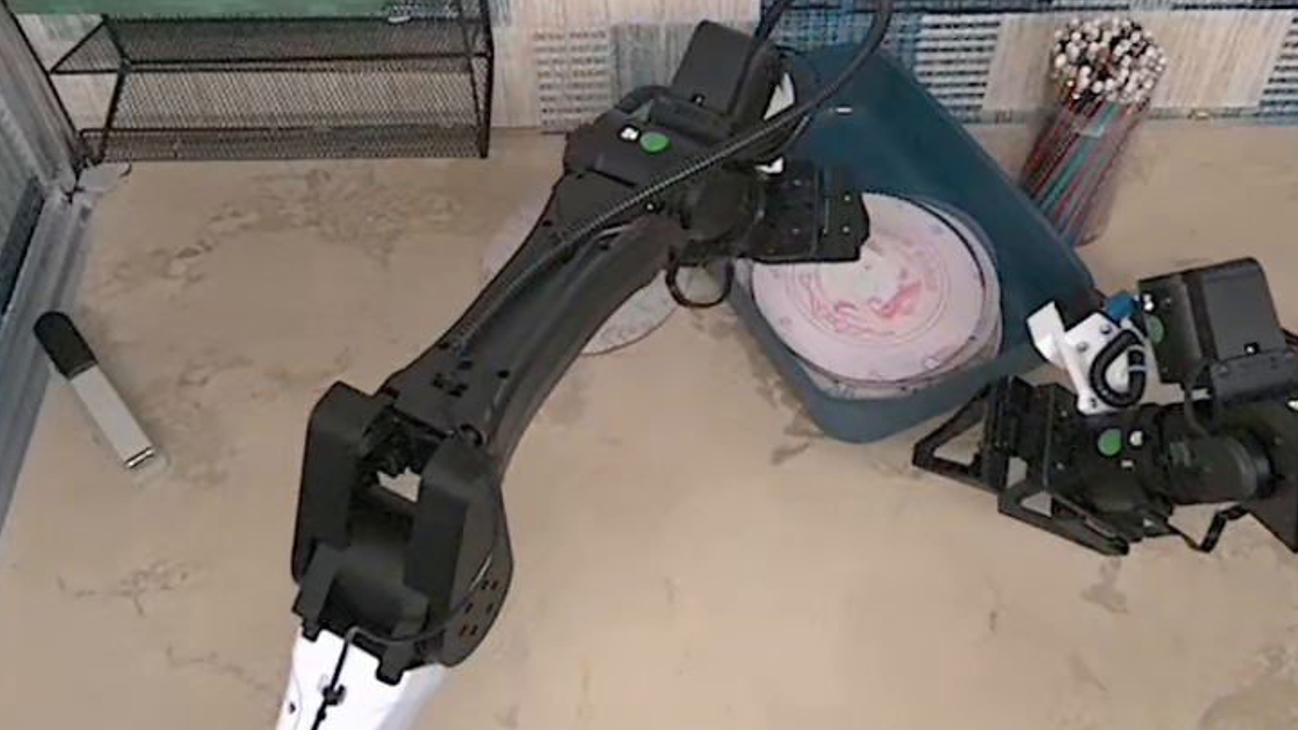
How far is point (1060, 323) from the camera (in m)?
0.840
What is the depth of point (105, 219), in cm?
120.8
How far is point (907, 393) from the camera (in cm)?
103.4
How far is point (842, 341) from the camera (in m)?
1.038
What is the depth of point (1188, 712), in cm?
90.4
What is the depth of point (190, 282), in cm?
114.3
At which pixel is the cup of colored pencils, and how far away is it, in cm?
(1106, 67), 102.4 cm
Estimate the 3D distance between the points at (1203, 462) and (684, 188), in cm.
30.0
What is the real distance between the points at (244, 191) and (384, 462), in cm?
61.4
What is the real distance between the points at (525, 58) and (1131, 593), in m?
0.659
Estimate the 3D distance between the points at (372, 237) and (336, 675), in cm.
57.0
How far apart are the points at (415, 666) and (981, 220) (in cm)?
67.1
